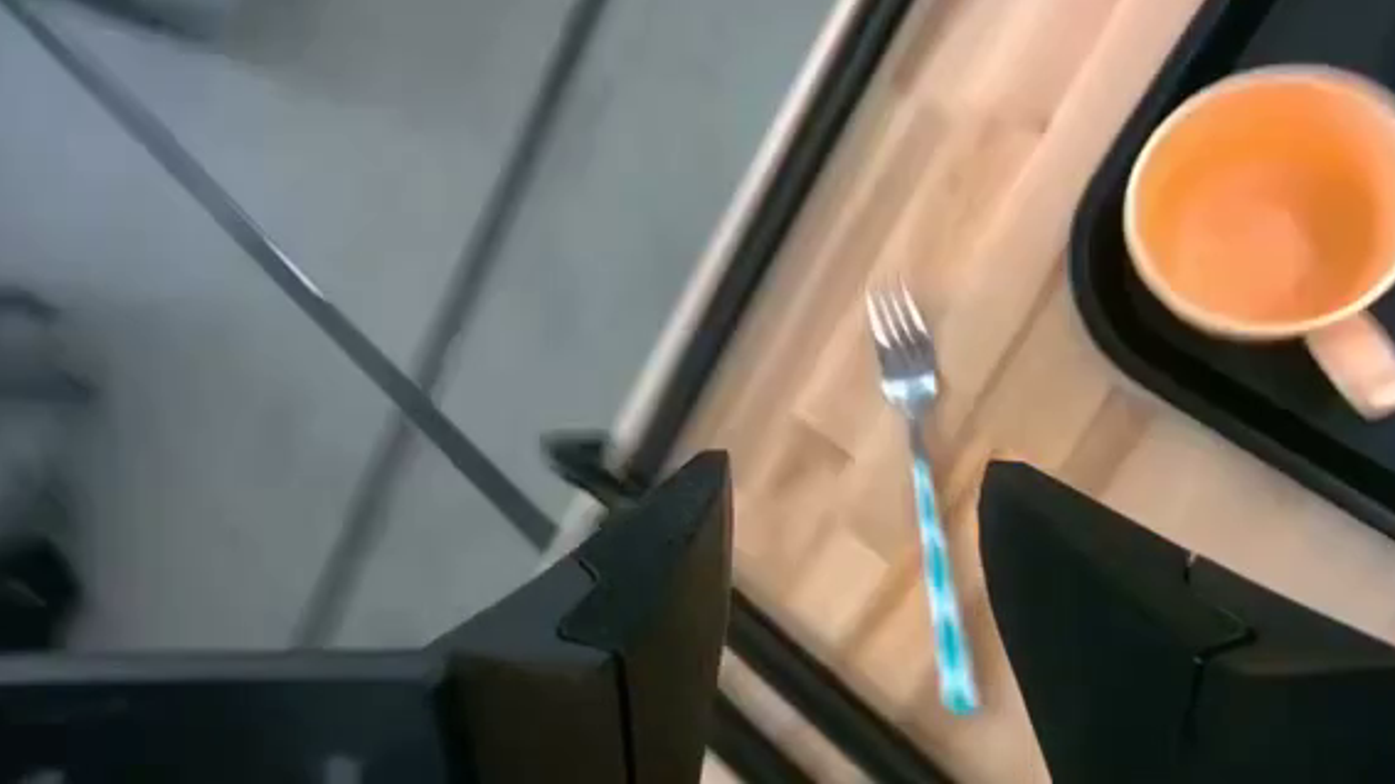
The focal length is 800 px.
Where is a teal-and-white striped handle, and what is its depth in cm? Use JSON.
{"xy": [955, 661], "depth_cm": 37.8}
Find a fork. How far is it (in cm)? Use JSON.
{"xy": [905, 348], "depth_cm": 40.5}
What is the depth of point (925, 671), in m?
0.393
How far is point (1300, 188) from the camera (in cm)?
29.8
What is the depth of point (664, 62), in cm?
154.3
